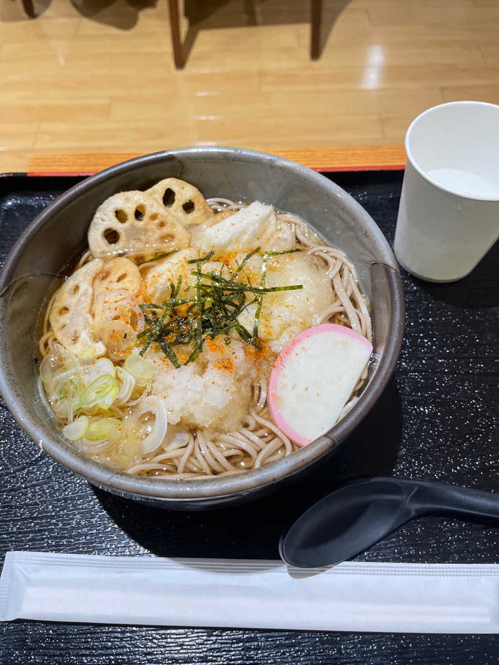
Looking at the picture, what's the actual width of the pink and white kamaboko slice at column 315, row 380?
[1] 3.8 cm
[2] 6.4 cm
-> [1]
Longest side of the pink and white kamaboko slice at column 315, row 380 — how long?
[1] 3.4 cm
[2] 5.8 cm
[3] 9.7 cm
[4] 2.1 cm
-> [2]
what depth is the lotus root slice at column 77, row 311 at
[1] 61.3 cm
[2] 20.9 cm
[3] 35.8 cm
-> [3]
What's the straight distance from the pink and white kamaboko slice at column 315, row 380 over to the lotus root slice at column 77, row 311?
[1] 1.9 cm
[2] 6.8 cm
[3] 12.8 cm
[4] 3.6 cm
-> [3]
